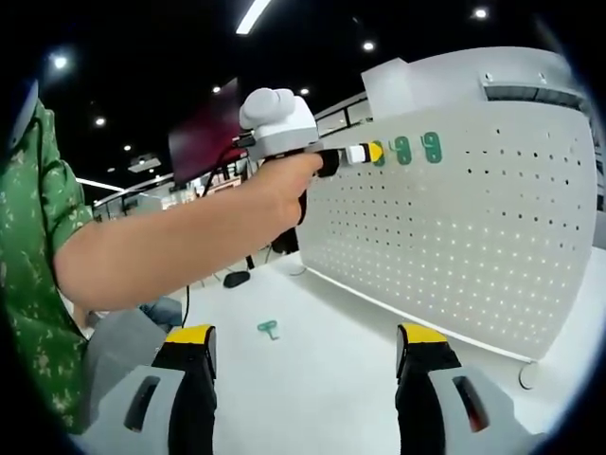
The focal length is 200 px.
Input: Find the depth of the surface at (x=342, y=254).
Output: 47.8 cm
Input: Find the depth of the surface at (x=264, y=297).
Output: 53.6 cm
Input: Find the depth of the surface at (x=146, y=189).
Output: 459.0 cm
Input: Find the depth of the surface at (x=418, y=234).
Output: 28.7 cm
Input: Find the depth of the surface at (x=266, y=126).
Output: 17.5 cm
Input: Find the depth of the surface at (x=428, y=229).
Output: 27.0 cm
